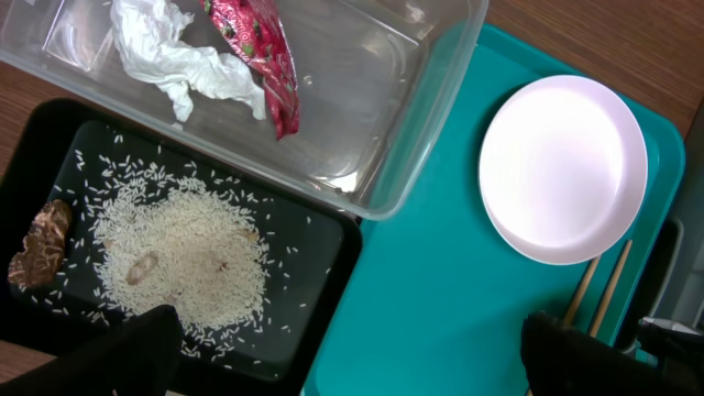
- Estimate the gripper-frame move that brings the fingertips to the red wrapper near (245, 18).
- left: 8.6cm / up: 7.7cm / forward: 24.5cm
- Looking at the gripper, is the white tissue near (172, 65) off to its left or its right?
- left
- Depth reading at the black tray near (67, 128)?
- 29.2cm
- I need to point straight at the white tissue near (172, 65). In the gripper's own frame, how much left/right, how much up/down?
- left: 13.9cm / up: 4.5cm
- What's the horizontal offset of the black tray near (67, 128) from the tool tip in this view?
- left: 23.6cm
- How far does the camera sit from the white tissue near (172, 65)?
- 27.0cm
